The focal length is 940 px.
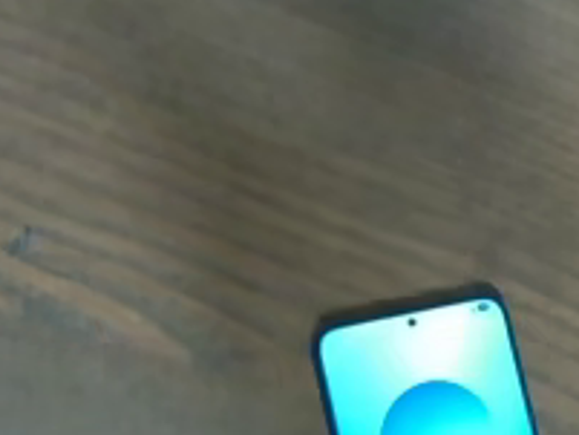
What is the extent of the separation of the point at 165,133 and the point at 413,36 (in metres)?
0.106

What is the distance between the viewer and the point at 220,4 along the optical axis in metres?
0.376

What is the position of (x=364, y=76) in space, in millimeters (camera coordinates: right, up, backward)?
(31, 55, -375)

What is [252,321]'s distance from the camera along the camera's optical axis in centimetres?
34.3

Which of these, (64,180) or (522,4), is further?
(522,4)

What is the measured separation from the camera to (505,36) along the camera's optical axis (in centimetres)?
38.8

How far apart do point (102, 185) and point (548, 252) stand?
169 mm

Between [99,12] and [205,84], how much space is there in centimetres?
4.5

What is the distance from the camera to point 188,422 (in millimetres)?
330

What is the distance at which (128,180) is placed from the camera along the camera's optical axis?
0.352 m

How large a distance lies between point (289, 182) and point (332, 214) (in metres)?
0.020

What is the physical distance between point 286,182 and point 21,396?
118mm

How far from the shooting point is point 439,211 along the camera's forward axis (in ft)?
1.192

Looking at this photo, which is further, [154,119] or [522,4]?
[522,4]

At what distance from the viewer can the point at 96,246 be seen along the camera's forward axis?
344mm

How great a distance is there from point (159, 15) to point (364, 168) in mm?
94

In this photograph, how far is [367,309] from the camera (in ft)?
1.143

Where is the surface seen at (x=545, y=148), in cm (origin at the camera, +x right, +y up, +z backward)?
(10.5, 2.9, -37.7)

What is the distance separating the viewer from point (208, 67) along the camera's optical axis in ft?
1.206

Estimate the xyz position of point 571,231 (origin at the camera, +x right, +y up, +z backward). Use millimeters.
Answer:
(114, -5, -368)
